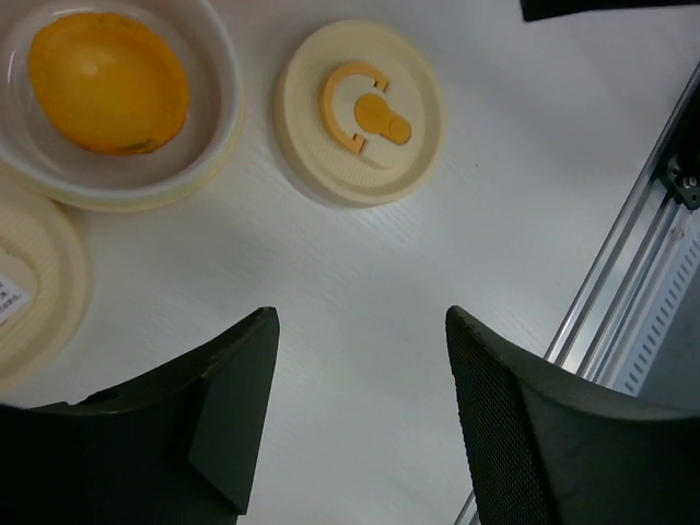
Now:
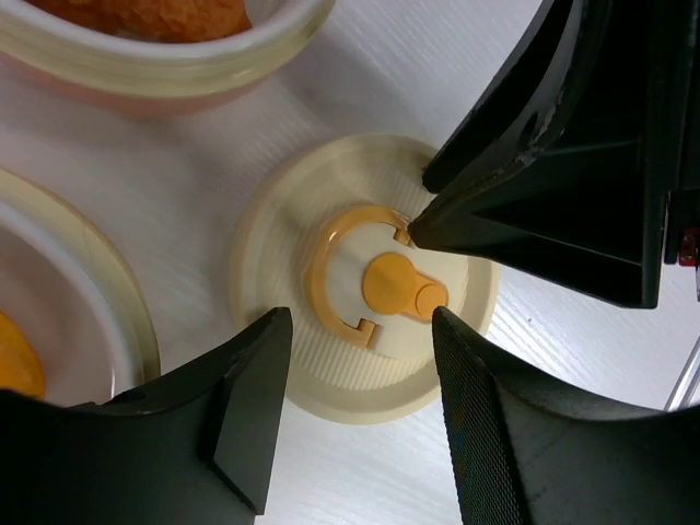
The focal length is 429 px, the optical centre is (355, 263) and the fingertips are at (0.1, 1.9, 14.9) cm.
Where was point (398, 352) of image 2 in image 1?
[380, 160]
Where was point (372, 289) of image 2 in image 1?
[361, 116]
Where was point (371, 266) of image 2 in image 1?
[359, 101]
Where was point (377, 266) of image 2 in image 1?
[363, 101]
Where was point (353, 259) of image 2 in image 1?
[348, 96]
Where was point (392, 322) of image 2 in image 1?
[374, 138]
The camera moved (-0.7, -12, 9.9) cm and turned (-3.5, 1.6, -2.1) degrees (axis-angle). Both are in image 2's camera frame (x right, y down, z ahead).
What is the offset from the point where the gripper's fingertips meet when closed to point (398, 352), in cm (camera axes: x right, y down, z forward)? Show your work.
In image 1: (380, 160)
Lens distortion: small
With the camera's turn undone = (380, 160) rotated by (3.5, -1.6, 2.1) degrees = (373, 133)
Parallax in y = 133 - 352 = -219 px
Pixels from centre = 133 - 263 = -130 px
Depth = (focal length × move down - pixels from centre × move ahead) / parallax = (429 × (-12) - (-130) × 9.9) / (-219) = (-5148 - (-1287)) / (-219) = -3861 / (-219) = 17.6 cm
Right of the camera = (x - centre x) × depth / focal length = (398 - 355) × 17.6 / 429 = 1.8 cm
Down from the camera = (y - centre y) × depth / focal length = (352 - 263) × 17.6 / 429 = 3.7 cm
From the fingertips = (right, down, depth) - fingertips = (1.8, 3.7, 17.6) - (0.1, 1.9, 14.9) = (1.7, 1.8, 2.7) cm
Between the fingers? no
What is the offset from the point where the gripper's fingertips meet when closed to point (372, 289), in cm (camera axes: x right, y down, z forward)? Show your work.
In image 1: (361, 116)
Lens distortion: small
With the camera's turn undone = (361, 116) rotated by (3.5, -1.6, 2.1) degrees = (355, 86)
Parallax in y = 86 - 289 = -203 px
Pixels from centre = 86 - 263 = -177 px
Depth = (focal length × move down - pixels from centre × move ahead) / parallax = (429 × (-12) - (-177) × 9.9) / (-203) = (-5148 - (-1752.3)) / (-203) = -3395.7 / (-203) = 16.7 cm
Right of the camera = (x - centre x) × depth / focal length = (372 - 355) × 16.7 / 429 = 0.7 cm
Down from the camera = (y - centre y) × depth / focal length = (289 - 263) × 16.7 / 429 = 1.0 cm
From the fingertips = (right, down, depth) - fingertips = (0.7, 1.0, 16.7) - (0.1, 1.9, 14.9) = (0.6, -0.9, 1.8) cm
Between the fingers? no
